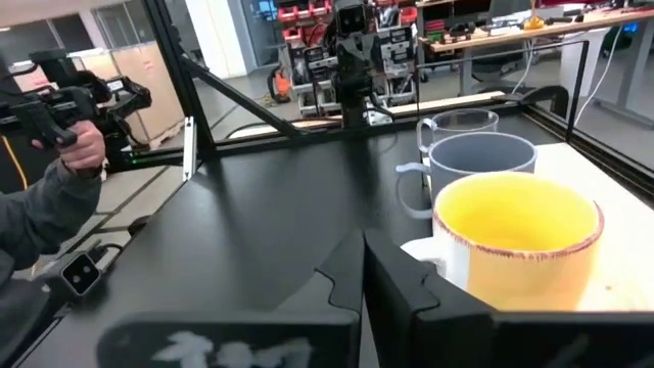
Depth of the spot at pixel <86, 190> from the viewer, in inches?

23.3

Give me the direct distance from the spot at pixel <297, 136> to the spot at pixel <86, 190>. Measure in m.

0.420

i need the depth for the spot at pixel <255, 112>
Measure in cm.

72.0

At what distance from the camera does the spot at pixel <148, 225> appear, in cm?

55.1

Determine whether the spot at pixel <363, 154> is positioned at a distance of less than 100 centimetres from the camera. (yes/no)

Yes

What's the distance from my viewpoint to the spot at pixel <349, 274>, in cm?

7.1

